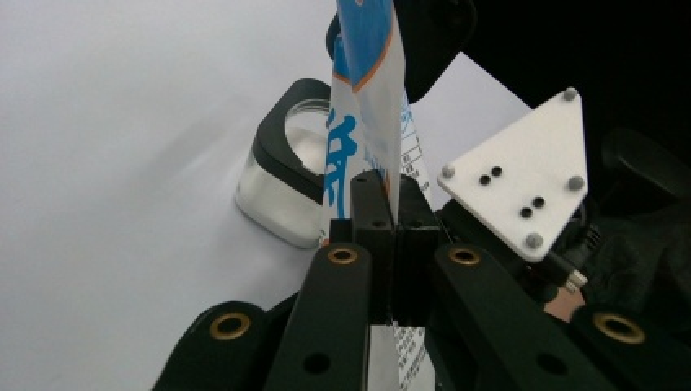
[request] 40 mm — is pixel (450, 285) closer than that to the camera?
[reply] No
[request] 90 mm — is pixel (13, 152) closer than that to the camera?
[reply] No
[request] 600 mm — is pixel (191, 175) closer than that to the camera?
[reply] Yes
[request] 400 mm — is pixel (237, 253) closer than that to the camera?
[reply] Yes
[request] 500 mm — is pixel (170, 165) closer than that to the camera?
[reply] Yes
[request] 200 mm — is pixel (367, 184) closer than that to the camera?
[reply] Yes
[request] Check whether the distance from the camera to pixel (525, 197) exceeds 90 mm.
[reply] Yes
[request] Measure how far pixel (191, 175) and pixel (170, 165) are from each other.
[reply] Roughly 15 mm
